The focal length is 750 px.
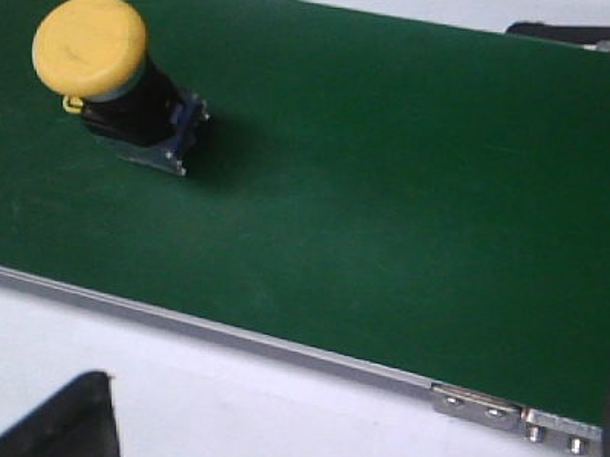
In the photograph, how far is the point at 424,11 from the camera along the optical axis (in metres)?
0.405

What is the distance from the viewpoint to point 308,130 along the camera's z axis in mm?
314

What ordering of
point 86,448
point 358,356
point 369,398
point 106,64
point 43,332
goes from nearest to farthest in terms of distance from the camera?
point 86,448 → point 106,64 → point 358,356 → point 369,398 → point 43,332

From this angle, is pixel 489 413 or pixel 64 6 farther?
pixel 489 413

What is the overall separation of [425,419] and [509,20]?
21.3cm

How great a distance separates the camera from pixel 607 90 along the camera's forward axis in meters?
0.298

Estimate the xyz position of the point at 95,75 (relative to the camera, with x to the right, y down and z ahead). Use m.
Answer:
(-0.066, -0.048, 0.242)

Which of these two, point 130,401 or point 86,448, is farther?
point 130,401

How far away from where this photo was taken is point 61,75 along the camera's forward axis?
243 millimetres

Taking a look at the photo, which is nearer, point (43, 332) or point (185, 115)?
point (185, 115)

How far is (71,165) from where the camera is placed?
0.325m

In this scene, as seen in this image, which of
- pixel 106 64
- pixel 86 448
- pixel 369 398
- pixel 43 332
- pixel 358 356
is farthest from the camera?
pixel 43 332

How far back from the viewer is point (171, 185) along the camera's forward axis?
0.315 metres

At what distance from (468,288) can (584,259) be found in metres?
0.045

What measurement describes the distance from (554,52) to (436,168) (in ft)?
0.234

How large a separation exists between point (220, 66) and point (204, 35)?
1.8cm

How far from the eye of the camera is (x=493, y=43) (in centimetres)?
31.4

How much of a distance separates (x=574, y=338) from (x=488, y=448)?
8.3 centimetres

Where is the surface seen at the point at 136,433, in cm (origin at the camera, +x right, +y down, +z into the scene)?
(-7.7, 9.4, 35.7)

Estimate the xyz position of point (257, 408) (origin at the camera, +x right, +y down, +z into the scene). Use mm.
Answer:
(-22, 83, 351)

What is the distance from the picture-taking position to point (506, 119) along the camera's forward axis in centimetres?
30.1

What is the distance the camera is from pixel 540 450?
0.324 m
